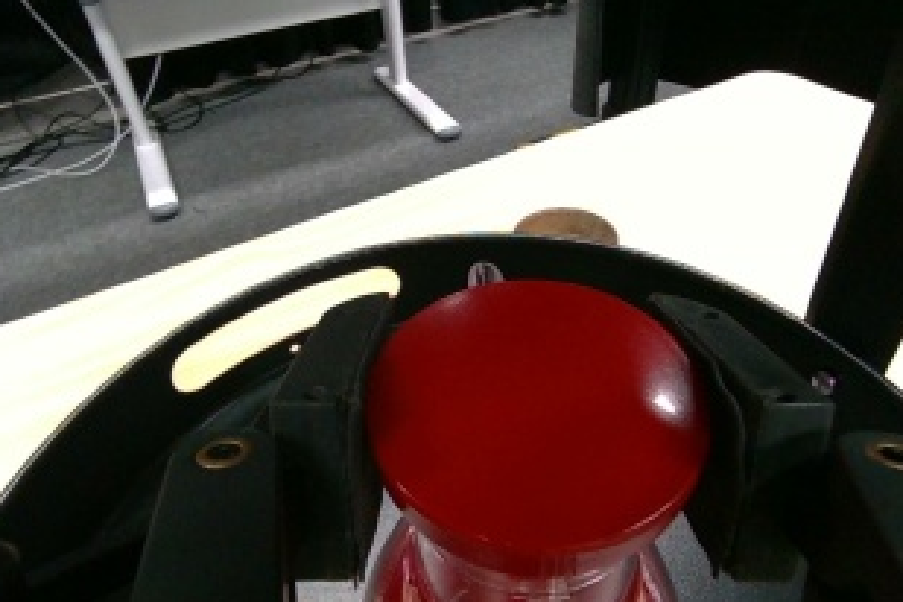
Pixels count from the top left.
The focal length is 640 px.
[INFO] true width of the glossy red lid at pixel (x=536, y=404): 43 millimetres
